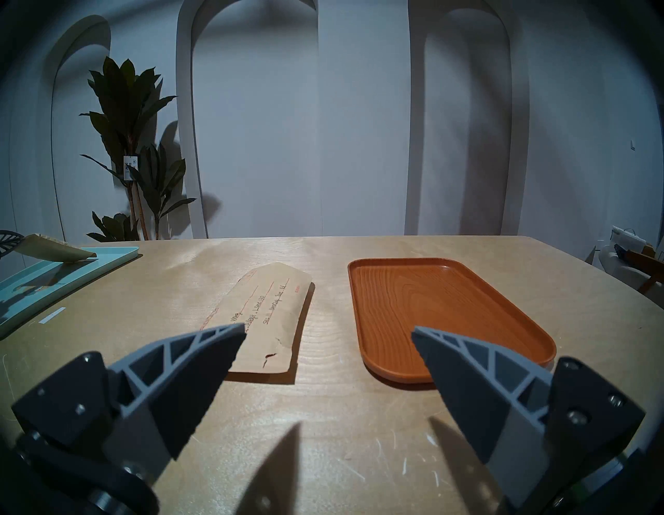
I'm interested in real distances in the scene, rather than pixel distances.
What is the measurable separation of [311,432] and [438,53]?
1.980 metres

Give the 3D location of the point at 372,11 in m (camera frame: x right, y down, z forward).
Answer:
(0.236, -1.322, 1.139)

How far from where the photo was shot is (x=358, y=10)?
1.136 m

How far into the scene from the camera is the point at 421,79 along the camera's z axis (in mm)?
1429

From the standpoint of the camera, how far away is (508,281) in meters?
0.330

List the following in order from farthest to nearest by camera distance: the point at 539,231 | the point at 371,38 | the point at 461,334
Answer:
the point at 539,231 → the point at 371,38 → the point at 461,334

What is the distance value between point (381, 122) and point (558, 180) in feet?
4.207

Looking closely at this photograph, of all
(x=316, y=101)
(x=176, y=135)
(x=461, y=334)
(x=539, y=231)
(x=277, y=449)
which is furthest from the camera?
(x=539, y=231)

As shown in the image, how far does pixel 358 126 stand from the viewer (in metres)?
1.334

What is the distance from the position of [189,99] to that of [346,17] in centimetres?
101.8

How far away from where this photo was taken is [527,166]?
1.415 metres

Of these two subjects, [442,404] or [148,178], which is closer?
[442,404]

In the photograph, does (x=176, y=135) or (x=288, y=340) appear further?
(x=176, y=135)

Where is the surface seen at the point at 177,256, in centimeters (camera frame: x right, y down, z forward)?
(-28.6, 0.1, 45.6)

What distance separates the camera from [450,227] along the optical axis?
1.721m

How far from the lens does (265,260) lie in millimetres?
425

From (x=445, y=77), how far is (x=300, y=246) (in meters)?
1.646

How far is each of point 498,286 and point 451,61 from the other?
1.759m

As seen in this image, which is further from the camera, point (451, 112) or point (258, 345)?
point (451, 112)

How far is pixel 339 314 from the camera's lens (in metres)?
0.268

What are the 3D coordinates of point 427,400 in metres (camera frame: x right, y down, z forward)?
(0.067, 0.098, 0.161)

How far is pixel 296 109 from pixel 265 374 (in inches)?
63.61

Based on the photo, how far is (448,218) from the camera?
5.585ft
